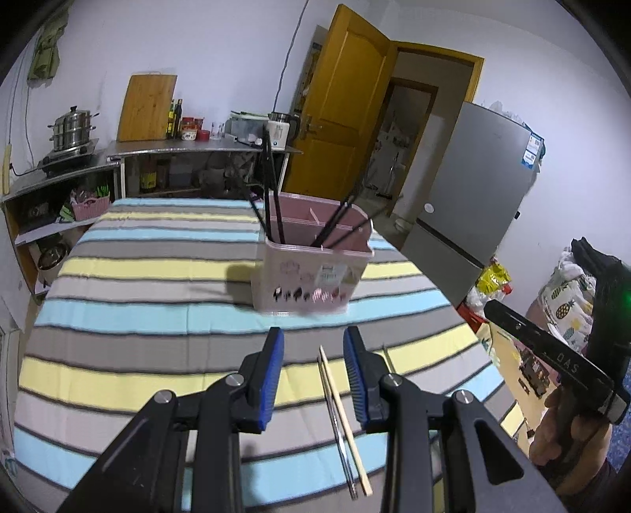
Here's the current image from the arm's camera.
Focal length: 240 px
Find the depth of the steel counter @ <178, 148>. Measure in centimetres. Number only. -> 96.5
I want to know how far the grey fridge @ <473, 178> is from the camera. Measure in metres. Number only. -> 0.959
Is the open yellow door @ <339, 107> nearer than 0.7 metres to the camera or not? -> Nope.
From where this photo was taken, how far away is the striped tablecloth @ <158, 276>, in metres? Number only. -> 0.314
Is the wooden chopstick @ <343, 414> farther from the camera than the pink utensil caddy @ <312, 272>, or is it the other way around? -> pink utensil caddy
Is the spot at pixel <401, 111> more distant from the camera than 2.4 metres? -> Yep.
